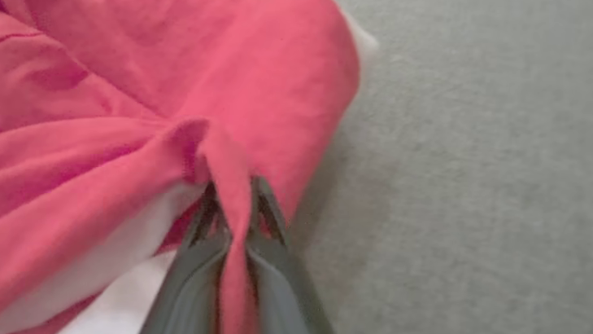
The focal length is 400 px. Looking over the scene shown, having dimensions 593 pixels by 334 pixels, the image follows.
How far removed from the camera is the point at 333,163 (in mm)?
165

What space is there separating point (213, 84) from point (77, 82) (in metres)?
0.057

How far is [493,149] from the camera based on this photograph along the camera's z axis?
0.554 feet

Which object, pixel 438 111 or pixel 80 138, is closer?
pixel 80 138

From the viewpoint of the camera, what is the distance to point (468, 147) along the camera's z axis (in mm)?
169

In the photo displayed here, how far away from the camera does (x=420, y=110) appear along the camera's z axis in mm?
180

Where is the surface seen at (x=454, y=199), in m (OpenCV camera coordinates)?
(0.057, 0.012, 0.157)

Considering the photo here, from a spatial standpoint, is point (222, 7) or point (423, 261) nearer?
point (423, 261)

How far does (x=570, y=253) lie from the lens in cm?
14.7

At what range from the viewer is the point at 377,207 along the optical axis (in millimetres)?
155

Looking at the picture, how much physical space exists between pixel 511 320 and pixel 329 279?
0.056m

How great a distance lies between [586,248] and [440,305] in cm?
5.4

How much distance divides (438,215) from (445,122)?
44mm

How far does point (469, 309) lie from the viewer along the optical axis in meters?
0.137

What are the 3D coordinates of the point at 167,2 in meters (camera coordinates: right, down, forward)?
(-0.057, -0.073, 0.171)

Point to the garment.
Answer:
(103, 154)

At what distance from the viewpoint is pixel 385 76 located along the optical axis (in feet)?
0.626

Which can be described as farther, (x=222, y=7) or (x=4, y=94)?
(x=222, y=7)
